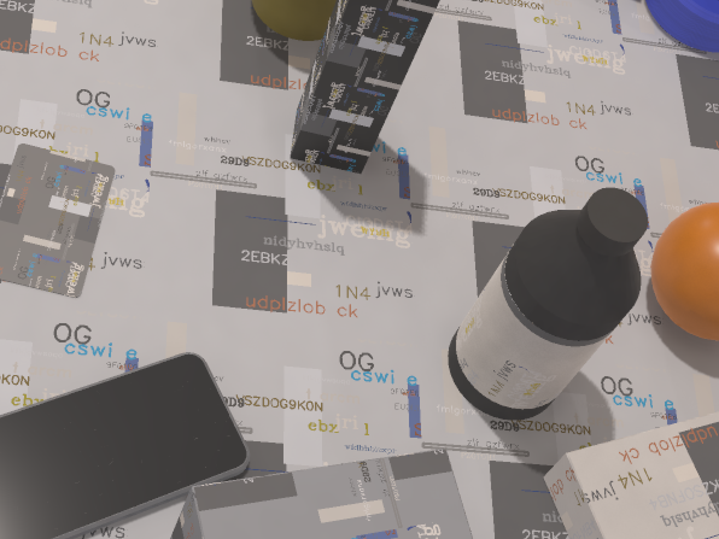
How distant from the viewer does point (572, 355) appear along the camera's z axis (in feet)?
2.399

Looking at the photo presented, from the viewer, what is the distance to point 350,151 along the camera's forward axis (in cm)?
83.4

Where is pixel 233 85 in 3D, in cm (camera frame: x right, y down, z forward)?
(-7.4, -10.8, 86.2)

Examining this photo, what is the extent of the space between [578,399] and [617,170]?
0.542 feet

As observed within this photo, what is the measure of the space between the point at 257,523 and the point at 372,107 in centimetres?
25.9

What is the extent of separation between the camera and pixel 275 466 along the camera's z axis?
748 mm

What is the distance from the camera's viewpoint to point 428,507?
0.667 m

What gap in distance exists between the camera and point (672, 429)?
0.778 metres

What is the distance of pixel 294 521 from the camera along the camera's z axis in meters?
0.647

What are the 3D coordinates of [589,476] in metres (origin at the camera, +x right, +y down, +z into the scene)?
(0.118, 0.106, 0.751)

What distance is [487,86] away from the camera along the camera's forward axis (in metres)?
0.912

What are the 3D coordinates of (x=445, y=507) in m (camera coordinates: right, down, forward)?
(0.039, 0.108, 0.669)

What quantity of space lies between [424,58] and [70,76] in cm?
21.8

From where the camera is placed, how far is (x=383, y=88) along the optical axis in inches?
30.88

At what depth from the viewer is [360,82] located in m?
0.782
